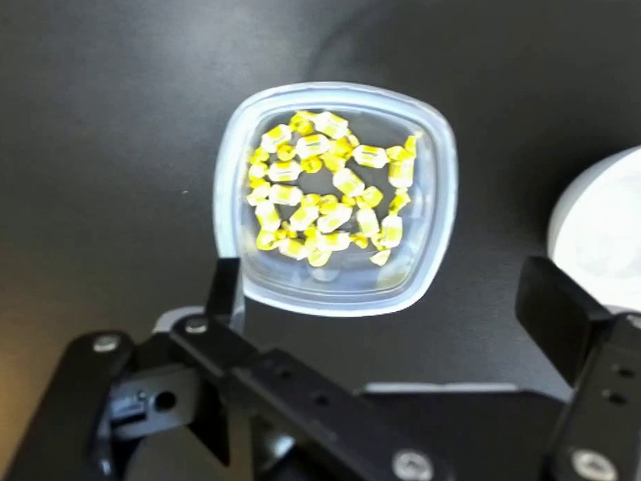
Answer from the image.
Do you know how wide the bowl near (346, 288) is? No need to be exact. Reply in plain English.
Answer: The real-world width of the bowl near (346, 288) is close to 8 inches.
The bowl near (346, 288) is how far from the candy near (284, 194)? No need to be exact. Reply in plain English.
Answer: Straight-line distance, the candy near (284, 194) to the bowl near (346, 288): 4 inches.
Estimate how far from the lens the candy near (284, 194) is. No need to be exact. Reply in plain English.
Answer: The distance from the camera to the candy near (284, 194) comes out to 17 inches.
